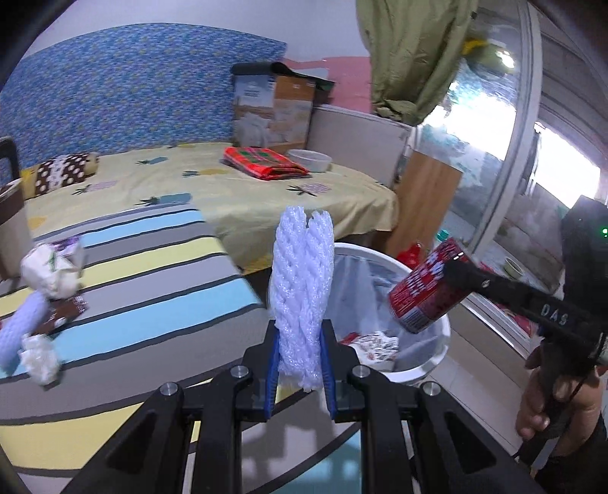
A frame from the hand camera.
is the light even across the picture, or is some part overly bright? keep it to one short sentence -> it's uneven, with the window area on the right blown out and very bright.
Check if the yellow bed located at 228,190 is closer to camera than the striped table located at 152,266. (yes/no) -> No
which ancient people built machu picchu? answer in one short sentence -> the inca built machu picchu.
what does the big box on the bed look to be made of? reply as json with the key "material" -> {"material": "cardboard"}
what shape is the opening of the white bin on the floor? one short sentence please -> the bin's opening is round.
